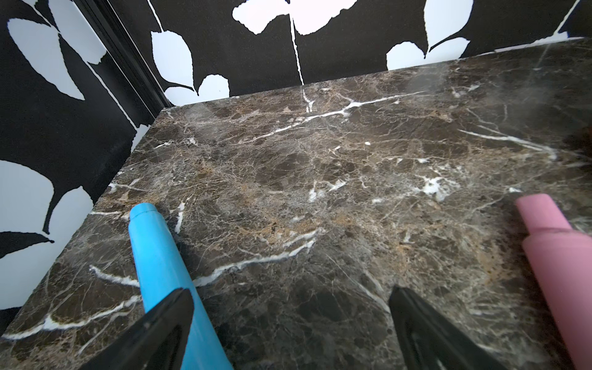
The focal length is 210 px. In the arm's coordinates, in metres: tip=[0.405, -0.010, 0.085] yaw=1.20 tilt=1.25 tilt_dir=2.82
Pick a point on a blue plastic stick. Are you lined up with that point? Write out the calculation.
Blue plastic stick: at (159, 256)
Going straight down, the gripper lands at: (307, 331)
Error right in the image ~ -0.115 m
Error up in the image ~ 0.047 m
Image right, in the arm's axes = (cos(yaw), sin(yaw)) = (cos(1.20), sin(1.20)) = (0.362, 0.932)
Image up, in the arm's axes = (-sin(yaw), cos(yaw)) = (-0.932, 0.362)
Move = error right * image right + error up * image up = -0.115 * (0.362, 0.932) + 0.047 * (-0.932, 0.362) = (-0.085, -0.090) m
Target = tip + move = (0.405, -0.010) + (-0.085, -0.090) = (0.320, -0.100) m
Distance to move = sqrt((-0.085)**2 + (-0.090)**2) = 0.124 m
Lined up (within 0.02 m)? 0.124 >= 0.02, so no
